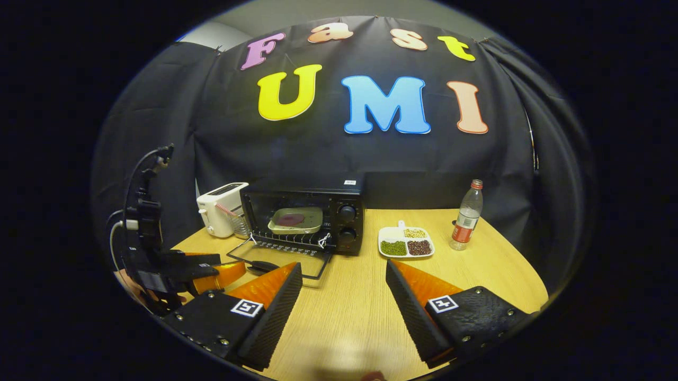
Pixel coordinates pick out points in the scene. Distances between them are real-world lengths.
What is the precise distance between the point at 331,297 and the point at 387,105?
700 mm

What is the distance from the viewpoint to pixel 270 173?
0.717 m

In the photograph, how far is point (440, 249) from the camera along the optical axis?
1.286ft

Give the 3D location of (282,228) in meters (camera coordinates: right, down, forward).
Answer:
(-0.158, 0.105, 0.428)

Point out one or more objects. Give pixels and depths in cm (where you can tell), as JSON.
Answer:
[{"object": "tray", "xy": [406, 242], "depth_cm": 42.8}, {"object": "plate", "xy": [295, 220]}]

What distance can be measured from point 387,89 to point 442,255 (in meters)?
0.682

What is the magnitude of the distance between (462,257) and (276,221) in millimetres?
530

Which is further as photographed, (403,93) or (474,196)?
(403,93)

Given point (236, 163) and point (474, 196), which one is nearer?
point (474, 196)

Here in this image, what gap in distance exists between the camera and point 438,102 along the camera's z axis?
50.7cm

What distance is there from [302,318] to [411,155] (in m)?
0.653

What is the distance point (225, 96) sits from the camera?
63.6 cm

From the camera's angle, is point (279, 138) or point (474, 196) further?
point (279, 138)

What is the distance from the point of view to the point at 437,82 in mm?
481

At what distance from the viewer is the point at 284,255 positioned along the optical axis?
410 millimetres

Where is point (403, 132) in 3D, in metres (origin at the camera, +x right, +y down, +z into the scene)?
(0.236, -0.263, 0.570)

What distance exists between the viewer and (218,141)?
2.316 ft

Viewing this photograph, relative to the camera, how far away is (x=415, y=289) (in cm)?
8.8
